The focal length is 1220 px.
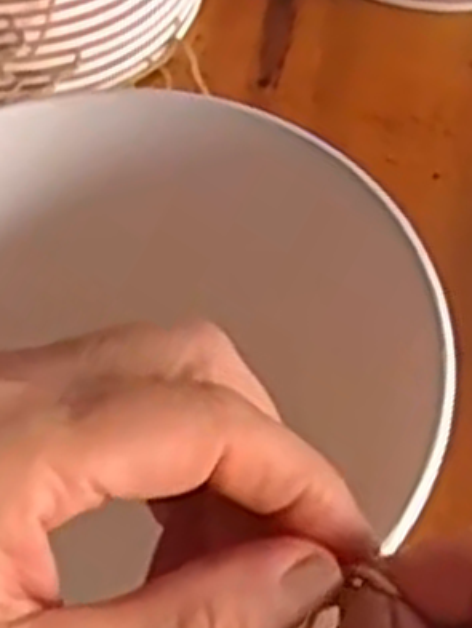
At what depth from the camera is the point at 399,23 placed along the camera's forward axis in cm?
54.4

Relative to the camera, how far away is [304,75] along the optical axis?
52.3 cm

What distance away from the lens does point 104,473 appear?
0.200 metres

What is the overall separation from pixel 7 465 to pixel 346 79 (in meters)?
0.364

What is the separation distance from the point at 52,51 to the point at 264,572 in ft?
1.036

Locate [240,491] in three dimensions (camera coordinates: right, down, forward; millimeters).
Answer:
(1, 30, 213)

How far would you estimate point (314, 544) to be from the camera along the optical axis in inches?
8.58

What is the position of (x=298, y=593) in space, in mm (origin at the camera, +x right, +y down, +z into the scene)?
(11, 48, 216)

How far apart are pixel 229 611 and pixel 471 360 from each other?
25.4 centimetres

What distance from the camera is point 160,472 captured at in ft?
0.670

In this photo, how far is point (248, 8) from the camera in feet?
1.791

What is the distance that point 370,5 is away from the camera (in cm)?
54.9

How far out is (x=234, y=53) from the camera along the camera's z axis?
1.738ft

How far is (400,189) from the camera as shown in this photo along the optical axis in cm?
48.5

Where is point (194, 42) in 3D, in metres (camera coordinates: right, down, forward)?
(-0.019, -0.120, 0.533)
